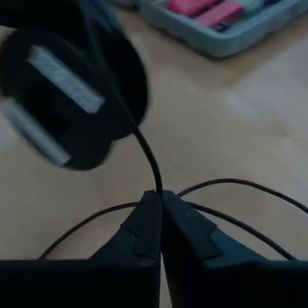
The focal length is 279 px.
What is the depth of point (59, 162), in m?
0.138
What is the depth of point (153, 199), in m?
0.095
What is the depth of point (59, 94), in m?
0.113
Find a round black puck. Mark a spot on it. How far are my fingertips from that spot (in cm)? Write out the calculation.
Where the fingertips would meet: pixel (160, 202), depth ≈ 10.9 cm
Round black puck: pixel (72, 95), depth ≈ 11.0 cm
Forward = object depth - fingertip depth = 11.0 - 10.9 = 0.1 cm
Right of the fingertips ≈ -3.5 cm
Down from the fingertips ≈ -4.2 cm
Distance = √(forward² + right² + down²) = √(0.1² + (-3.5)² + (-4.2)²) = 5.5 cm
